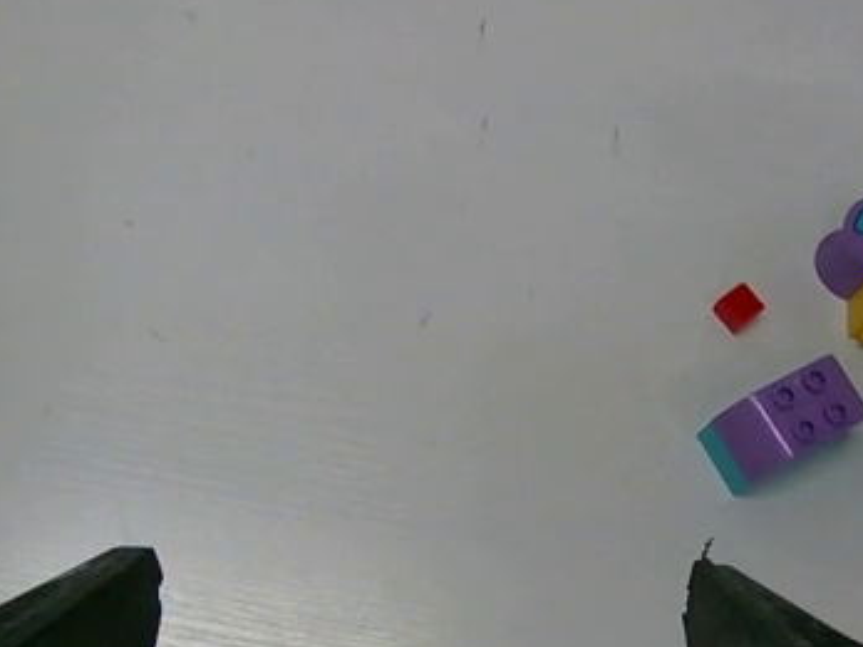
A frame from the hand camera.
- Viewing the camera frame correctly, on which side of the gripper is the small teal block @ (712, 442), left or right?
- Right
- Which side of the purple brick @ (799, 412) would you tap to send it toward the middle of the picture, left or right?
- Right
